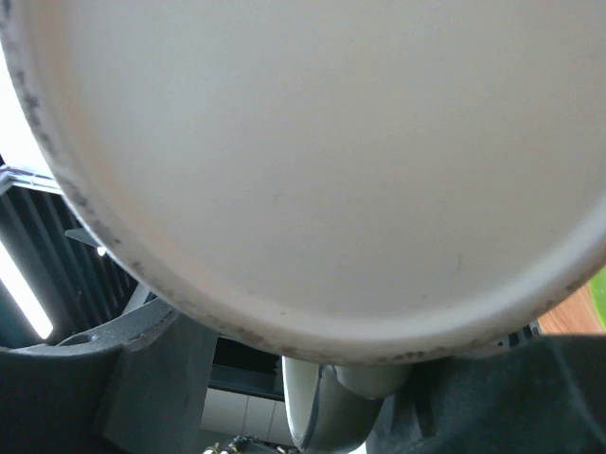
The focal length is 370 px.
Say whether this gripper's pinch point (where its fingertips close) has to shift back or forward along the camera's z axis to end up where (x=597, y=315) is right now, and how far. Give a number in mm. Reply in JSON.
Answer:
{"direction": "forward", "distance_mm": 137}

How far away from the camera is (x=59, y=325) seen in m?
3.332

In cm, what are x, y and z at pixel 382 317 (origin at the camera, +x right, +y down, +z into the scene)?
(1.2, 1.4, 5.5)

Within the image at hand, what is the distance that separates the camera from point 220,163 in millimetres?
51

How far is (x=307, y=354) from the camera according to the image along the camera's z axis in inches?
2.18

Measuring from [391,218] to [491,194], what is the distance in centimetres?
1.5

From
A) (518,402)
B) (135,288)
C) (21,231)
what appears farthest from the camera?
(135,288)

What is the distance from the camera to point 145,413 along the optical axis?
0.072 m

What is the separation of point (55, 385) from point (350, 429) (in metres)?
0.061

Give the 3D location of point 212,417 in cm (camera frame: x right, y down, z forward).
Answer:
(-90.8, 200.2, 378.3)

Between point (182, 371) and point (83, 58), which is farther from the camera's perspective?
point (182, 371)

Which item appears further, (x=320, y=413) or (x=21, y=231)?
(x=21, y=231)

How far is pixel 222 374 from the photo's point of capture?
3.912m

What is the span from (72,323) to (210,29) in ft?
13.863

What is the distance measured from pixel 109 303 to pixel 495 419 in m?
4.678

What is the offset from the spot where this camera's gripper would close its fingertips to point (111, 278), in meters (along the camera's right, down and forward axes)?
(-2.076, 0.578, 3.883)

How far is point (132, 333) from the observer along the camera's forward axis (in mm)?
78

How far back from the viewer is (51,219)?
2930 millimetres

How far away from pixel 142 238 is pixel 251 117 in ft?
0.073

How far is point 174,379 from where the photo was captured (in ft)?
0.290

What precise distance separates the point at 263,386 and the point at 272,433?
472 millimetres

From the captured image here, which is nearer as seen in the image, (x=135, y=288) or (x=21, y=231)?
(x=21, y=231)

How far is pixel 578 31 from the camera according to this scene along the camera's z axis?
4.9 centimetres

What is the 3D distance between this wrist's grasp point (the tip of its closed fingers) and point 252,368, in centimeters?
411.7

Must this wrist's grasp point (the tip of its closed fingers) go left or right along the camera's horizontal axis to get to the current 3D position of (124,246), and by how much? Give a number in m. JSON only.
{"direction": "left", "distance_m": 0.017}

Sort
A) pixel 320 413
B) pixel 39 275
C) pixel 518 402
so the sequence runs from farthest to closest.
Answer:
pixel 39 275 > pixel 320 413 > pixel 518 402

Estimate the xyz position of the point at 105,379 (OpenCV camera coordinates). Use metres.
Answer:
(-0.030, 0.024, 0.057)
